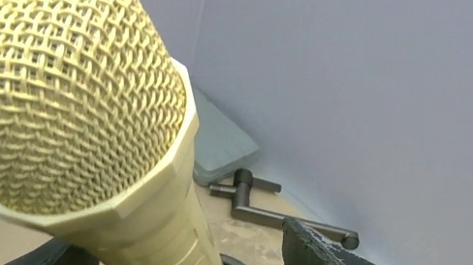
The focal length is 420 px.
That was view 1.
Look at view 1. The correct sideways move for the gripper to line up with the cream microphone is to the left.
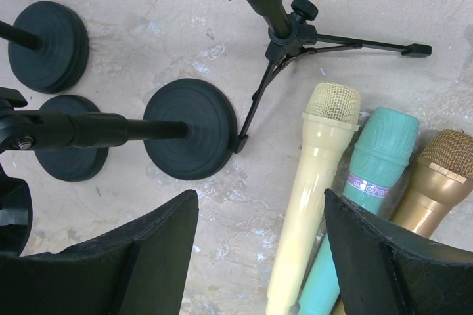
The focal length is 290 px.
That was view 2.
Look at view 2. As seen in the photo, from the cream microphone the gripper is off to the left.
